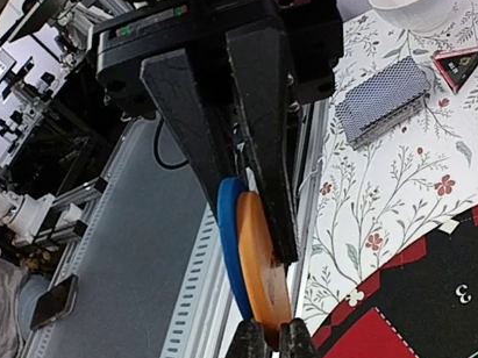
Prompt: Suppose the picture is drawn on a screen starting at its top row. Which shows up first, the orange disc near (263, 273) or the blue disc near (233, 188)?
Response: The blue disc.

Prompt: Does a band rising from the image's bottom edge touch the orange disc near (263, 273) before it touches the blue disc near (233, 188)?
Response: Yes.

